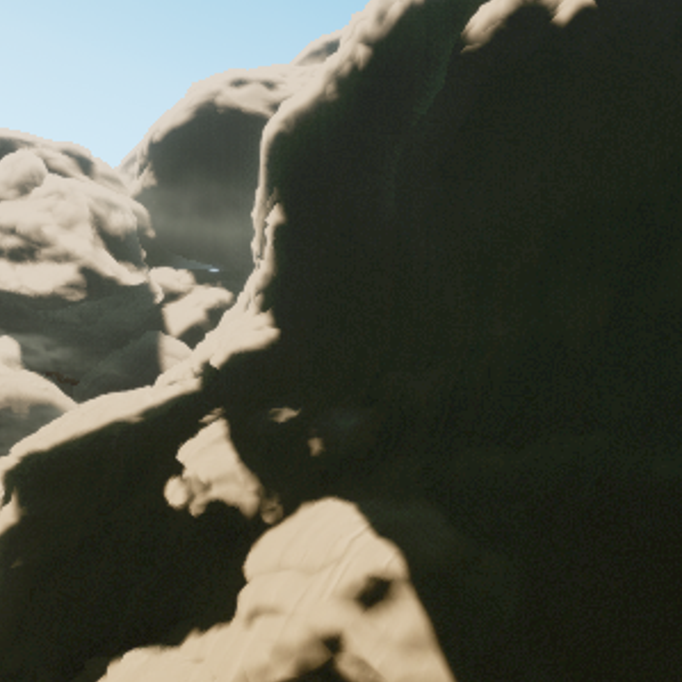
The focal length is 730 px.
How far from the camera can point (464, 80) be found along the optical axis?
30.2 m

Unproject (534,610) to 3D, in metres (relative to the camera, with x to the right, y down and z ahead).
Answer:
(7.15, 9.94, 26.45)

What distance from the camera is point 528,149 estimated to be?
30003mm

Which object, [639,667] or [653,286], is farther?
[653,286]

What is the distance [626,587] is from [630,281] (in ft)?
40.8

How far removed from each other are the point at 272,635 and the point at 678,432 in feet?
63.7

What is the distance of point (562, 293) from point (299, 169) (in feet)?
44.1

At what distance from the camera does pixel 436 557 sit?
1055 inches

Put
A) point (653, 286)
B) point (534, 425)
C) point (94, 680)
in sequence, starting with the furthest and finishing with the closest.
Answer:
point (534, 425), point (653, 286), point (94, 680)

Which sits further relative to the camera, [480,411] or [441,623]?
[480,411]

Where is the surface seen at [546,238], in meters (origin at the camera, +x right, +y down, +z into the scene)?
(8.90, -4.38, 31.86)

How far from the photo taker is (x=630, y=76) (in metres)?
29.5

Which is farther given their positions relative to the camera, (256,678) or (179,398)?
(179,398)

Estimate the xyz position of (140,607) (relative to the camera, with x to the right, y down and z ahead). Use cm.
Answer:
(-871, 1164, 3119)

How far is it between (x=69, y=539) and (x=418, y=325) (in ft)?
62.4

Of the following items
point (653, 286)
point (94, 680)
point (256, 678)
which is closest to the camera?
point (256, 678)

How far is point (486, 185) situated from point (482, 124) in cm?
276

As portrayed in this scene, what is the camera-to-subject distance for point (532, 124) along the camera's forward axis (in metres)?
29.5

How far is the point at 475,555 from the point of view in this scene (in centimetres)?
2777

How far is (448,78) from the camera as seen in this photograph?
99.9 ft

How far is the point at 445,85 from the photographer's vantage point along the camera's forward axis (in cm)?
3057

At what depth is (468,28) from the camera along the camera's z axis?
30.1 meters

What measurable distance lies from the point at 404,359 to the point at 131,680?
743 inches
